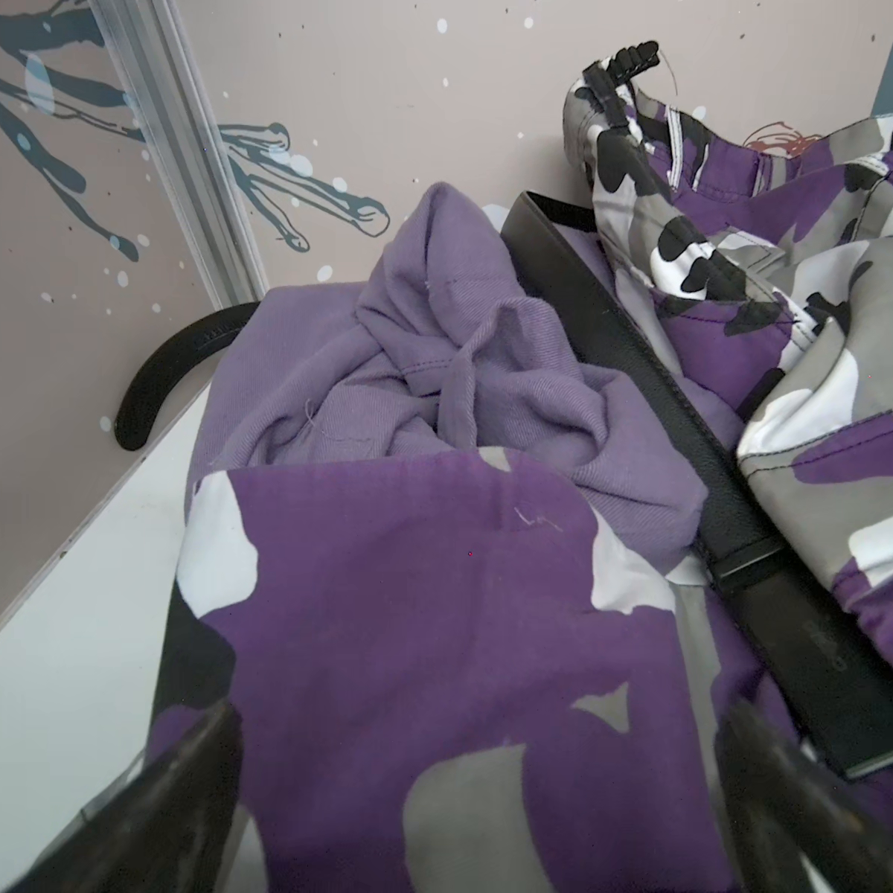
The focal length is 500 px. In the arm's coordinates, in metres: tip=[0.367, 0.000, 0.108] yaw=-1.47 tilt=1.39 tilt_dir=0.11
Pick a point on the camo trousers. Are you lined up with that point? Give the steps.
Camo trousers: pixel (383, 618)
Going straight down, the gripper lands at: (481, 763)
Gap right in the image ~ -0.025 m
Gap up in the image ~ 0.032 m
Image right, in the arm's axes = (cos(yaw), sin(yaw)) = (cos(-1.47), sin(-1.47)) = (0.101, -0.995)
Image up, in the arm's axes = (-sin(yaw), cos(yaw)) = (0.995, 0.101)
Move = gap right * image right + gap up * image up = -0.025 * (0.101, -0.995) + 0.032 * (0.995, 0.101) = (0.029, 0.028) m
Goal = tip + move = (0.367, 0.000) + (0.029, 0.028) = (0.396, 0.028) m
Distance to move = sqrt(0.029**2 + 0.028**2) = 0.040 m
Lined up (within 0.02 m)? 0.040 >= 0.02, so no
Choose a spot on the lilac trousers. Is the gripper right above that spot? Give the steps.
Lilac trousers: pixel (459, 370)
Going straight down, the gripper lands at: (481, 763)
Gap right in the image ~ -0.008 m
Gap up in the image ~ 0.154 m
Image right, in the arm's axes = (cos(yaw), sin(yaw)) = (cos(-1.47), sin(-1.47)) = (0.101, -0.995)
Image up, in the arm's axes = (-sin(yaw), cos(yaw)) = (0.995, 0.101)
Move = gap right * image right + gap up * image up = -0.008 * (0.101, -0.995) + 0.154 * (0.995, 0.101) = (0.152, 0.024) m
Goal = tip + move = (0.367, 0.000) + (0.152, 0.024) = (0.519, 0.024) m
Distance to move = sqrt(0.152**2 + 0.024**2) = 0.154 m
Lined up (within 0.02 m)? 0.154 >= 0.02, so no
